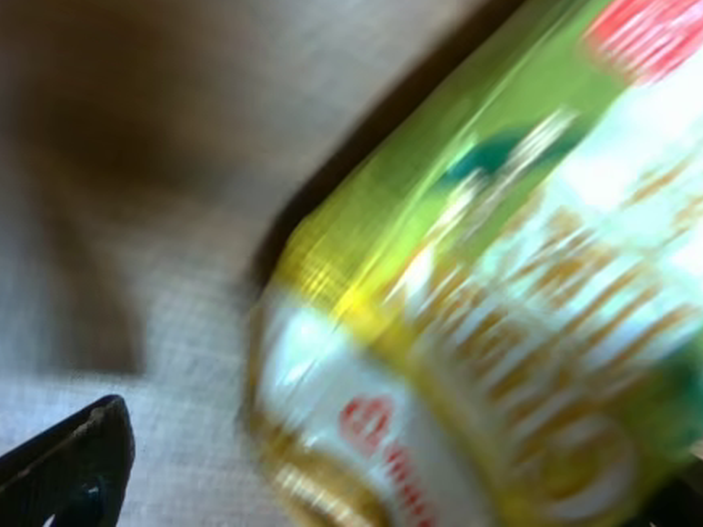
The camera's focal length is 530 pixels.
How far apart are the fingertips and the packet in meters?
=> ~0.046 m.
